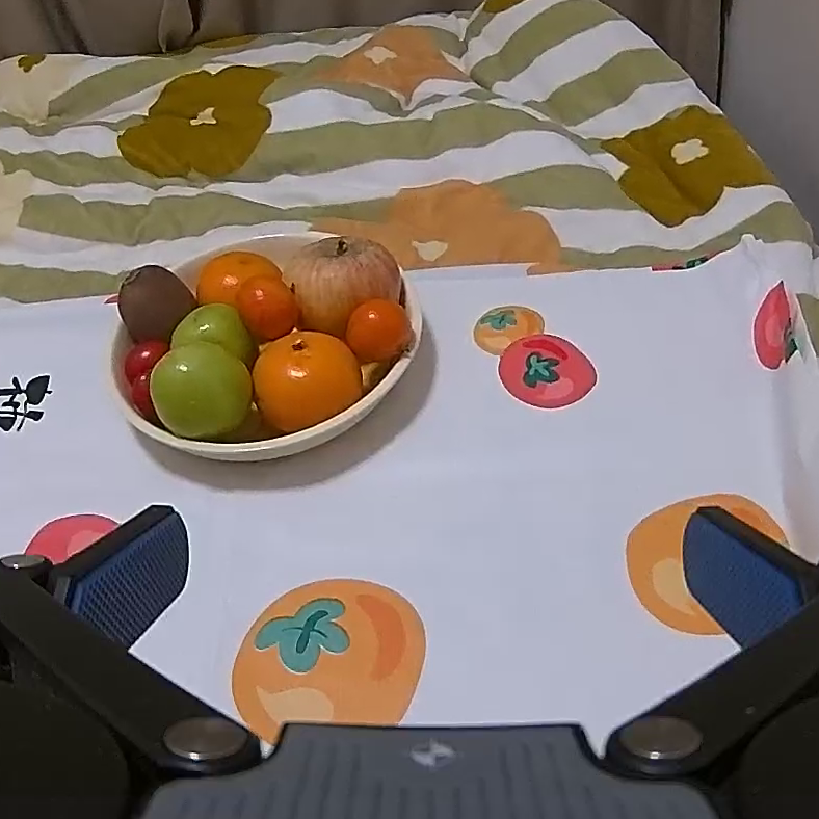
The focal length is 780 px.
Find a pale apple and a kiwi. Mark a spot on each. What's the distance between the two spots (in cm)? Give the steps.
Pale apple: at (342, 284), depth ≈ 45.0 cm
Kiwi: at (155, 299), depth ≈ 46.7 cm
Offset across the image ≈ 12.2 cm
Depth offset = 46.7 - 45.0 = 1.7 cm
Distance = √(offset across the image² + depth offset²) = √(12.2² + 1.7²) = 12.3 cm
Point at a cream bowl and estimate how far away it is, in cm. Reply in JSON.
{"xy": [314, 442], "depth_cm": 41.0}
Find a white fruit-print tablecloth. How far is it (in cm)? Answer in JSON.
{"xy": [522, 481], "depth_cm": 41.6}
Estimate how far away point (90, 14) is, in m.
1.298
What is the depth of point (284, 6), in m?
1.402
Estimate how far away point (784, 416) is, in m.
0.410
